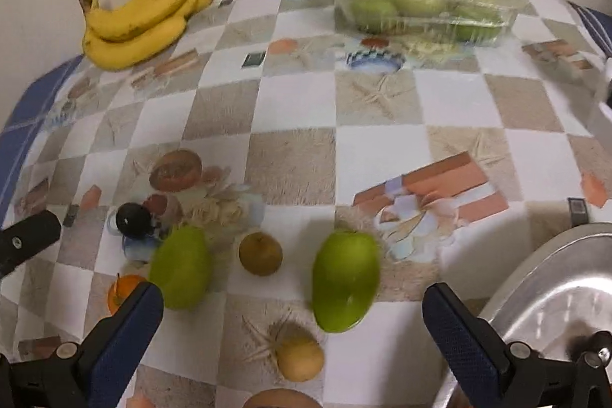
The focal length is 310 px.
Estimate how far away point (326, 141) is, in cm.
21.5
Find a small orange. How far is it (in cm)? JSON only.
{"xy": [123, 285], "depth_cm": 17.1}
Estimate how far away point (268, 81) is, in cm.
25.6
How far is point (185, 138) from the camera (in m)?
0.250
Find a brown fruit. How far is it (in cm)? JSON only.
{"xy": [260, 251], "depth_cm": 17.0}
